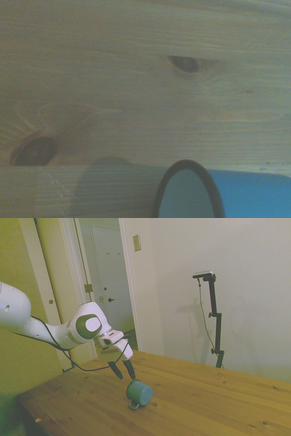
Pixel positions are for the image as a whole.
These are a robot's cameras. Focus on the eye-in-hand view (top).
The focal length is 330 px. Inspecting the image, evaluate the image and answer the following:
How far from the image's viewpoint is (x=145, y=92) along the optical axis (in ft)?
0.884

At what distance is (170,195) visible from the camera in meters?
0.226

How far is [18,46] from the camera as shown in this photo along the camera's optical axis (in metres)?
0.250

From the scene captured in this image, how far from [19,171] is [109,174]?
0.062 metres

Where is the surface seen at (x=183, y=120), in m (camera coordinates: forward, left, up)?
(0.273, -0.032, -0.009)

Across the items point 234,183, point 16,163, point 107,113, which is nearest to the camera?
point 234,183

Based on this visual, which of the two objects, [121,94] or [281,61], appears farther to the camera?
[281,61]

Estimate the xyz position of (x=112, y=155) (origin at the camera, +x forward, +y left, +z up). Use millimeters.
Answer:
(249, 25, -35)

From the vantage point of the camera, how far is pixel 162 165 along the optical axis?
10.15 inches

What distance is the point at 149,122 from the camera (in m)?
0.264

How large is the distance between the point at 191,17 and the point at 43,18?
4.98 inches

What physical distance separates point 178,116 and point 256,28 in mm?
123

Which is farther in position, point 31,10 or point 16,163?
point 31,10

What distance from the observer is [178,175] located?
21.7 cm

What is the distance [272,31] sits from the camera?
0.324m

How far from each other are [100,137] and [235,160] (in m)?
0.115

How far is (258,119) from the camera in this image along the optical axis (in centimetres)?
29.5
